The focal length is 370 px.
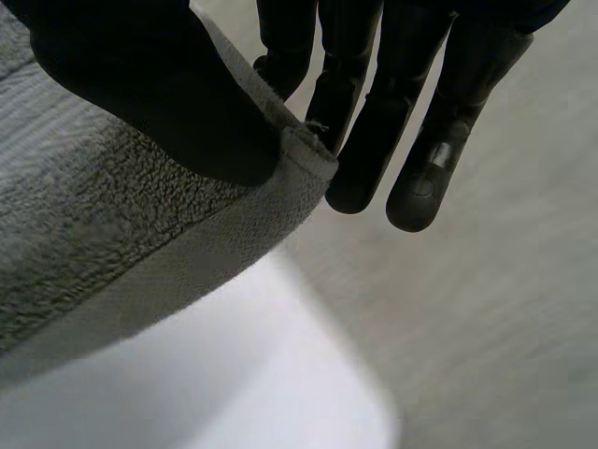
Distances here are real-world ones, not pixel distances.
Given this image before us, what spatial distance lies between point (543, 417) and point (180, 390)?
0.516m

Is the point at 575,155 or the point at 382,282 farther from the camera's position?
the point at 382,282

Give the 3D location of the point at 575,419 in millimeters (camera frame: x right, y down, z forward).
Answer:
(395, 279, 516)

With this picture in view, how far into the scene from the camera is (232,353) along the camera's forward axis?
0.427 meters

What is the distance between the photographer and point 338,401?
19.79 inches

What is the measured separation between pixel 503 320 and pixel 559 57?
361 mm

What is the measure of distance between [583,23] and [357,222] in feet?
1.254

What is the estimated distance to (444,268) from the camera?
55.6cm

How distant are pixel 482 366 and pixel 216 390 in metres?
0.406

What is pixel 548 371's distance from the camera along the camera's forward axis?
0.520 meters

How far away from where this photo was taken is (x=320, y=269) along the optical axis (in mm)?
635

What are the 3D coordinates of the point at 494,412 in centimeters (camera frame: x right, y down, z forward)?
(30.4, 29.3, 55.7)

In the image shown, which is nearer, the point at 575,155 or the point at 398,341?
the point at 575,155

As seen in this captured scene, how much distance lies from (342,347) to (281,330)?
134 millimetres

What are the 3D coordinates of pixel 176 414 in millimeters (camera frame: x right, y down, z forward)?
(-115, 185, 350)

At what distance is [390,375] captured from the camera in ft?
2.014

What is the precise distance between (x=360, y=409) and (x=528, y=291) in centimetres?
29.2

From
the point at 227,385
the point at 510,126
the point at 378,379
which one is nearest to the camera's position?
the point at 227,385

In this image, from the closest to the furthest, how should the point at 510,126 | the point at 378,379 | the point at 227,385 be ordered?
the point at 227,385, the point at 510,126, the point at 378,379

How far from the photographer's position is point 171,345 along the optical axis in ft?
1.265

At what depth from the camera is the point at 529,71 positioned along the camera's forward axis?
0.478m

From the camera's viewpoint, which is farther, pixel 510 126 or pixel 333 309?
pixel 333 309

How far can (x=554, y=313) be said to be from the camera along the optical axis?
50.6 centimetres
